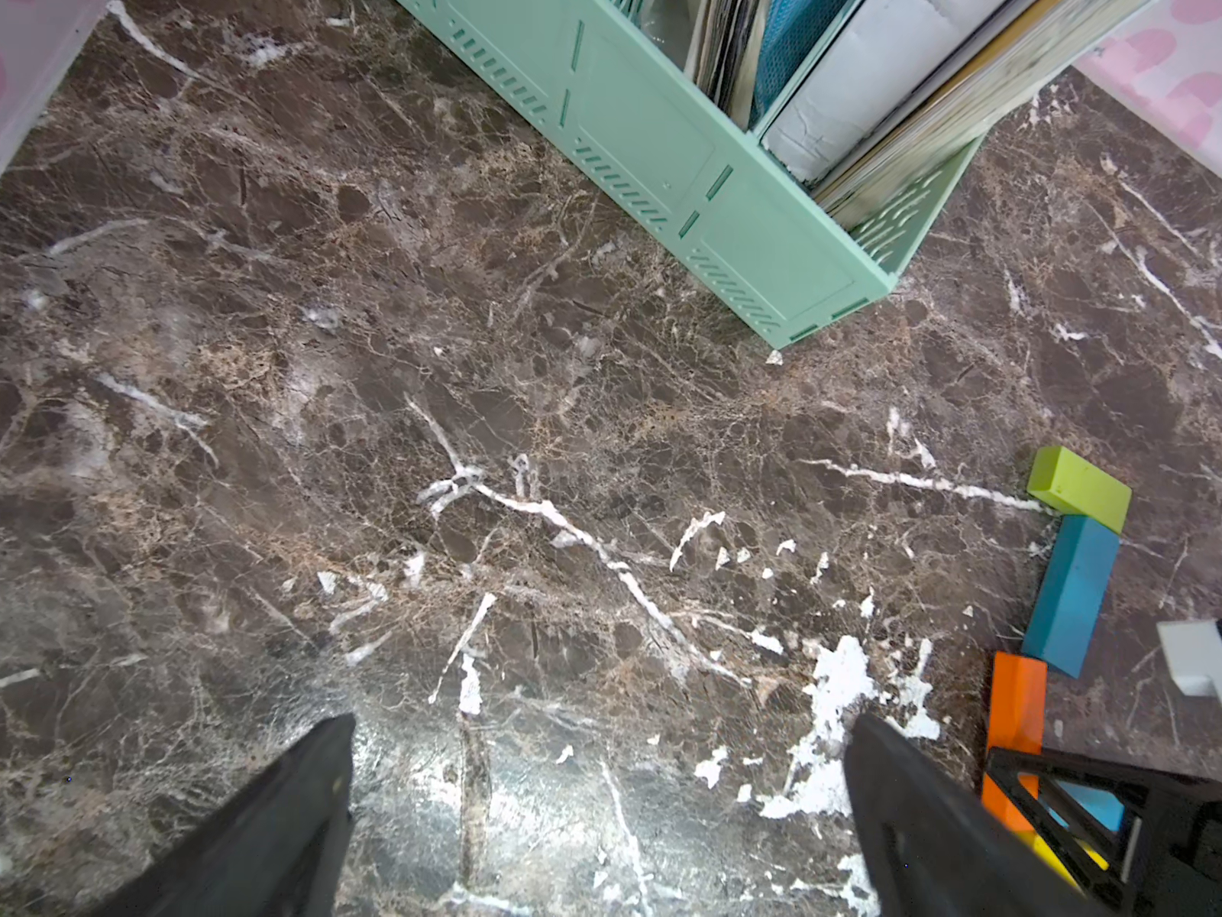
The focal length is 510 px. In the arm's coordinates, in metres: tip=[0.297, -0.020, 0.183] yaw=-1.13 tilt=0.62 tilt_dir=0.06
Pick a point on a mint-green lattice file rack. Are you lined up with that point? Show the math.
Mint-green lattice file rack: at (564, 59)
Spot straight below the gripper: (514, 601)
Error right in the picture ≈ 0.014 m
Error up in the picture ≈ 0.228 m
Picture right, in the arm's axes = (cos(yaw), sin(yaw)) = (cos(-1.13), sin(-1.13)) = (0.427, -0.904)
Picture up, in the arm's axes = (-sin(yaw), cos(yaw)) = (0.904, 0.427)
Move = error right * picture right + error up * picture up = 0.014 * (0.427, -0.904) + 0.228 * (0.904, 0.427) = (0.212, 0.085) m
Target = tip + move = (0.297, -0.020) + (0.212, 0.085) = (0.509, 0.065) m
Length of the move = sqrt(0.212^2 + 0.085^2) = 0.228 m
Lined up (within 0.02 m)? 0.228 >= 0.02, so no
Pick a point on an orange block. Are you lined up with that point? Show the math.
Orange block: at (1017, 685)
Spot straight below the gripper: (514, 601)
Error right in the picture ≈ 0.292 m
Error up in the picture ≈ -0.054 m
Picture right, in the arm's axes = (cos(yaw), sin(yaw)) = (cos(-1.13), sin(-1.13)) = (0.427, -0.904)
Picture up, in the arm's axes = (-sin(yaw), cos(yaw)) = (0.904, 0.427)
Move = error right * picture right + error up * picture up = 0.292 * (0.427, -0.904) + (-0.054) * (0.904, 0.427) = (0.076, -0.287) m
Target = tip + move = (0.297, -0.020) + (0.076, -0.287) = (0.373, -0.307) m
Length of the move = sqrt(0.076^2 + (-0.287)^2) = 0.297 m
Lined up (within 0.02 m)? 0.297 >= 0.02, so no
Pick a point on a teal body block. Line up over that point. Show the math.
Teal body block: at (1073, 590)
Spot straight below the gripper: (514, 601)
Error right in the picture ≈ 0.336 m
Error up in the picture ≈ -0.004 m
Picture right, in the arm's axes = (cos(yaw), sin(yaw)) = (cos(-1.13), sin(-1.13)) = (0.427, -0.904)
Picture up, in the arm's axes = (-sin(yaw), cos(yaw)) = (0.904, 0.427)
Move = error right * picture right + error up * picture up = 0.336 * (0.427, -0.904) + (-0.004) * (0.904, 0.427) = (0.140, -0.305) m
Target = tip + move = (0.297, -0.020) + (0.140, -0.305) = (0.437, -0.325) m
Length of the move = sqrt(0.140^2 + (-0.305)^2) = 0.336 m
Lined up to begin with (within 0.02 m)? 0.336 >= 0.02, so no
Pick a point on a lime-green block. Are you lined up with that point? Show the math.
Lime-green block: at (1073, 485)
Spot straight below the gripper: (514, 601)
Error right in the picture ≈ 0.340 m
Error up in the picture ≈ 0.057 m
Picture right, in the arm's axes = (cos(yaw), sin(yaw)) = (cos(-1.13), sin(-1.13)) = (0.427, -0.904)
Picture up, in the arm's axes = (-sin(yaw), cos(yaw)) = (0.904, 0.427)
Move = error right * picture right + error up * picture up = 0.340 * (0.427, -0.904) + 0.057 * (0.904, 0.427) = (0.197, -0.283) m
Target = tip + move = (0.297, -0.020) + (0.197, -0.283) = (0.494, -0.303) m
Length of the move = sqrt(0.197^2 + (-0.283)^2) = 0.345 m
Lined up (within 0.02 m)? 0.345 >= 0.02, so no
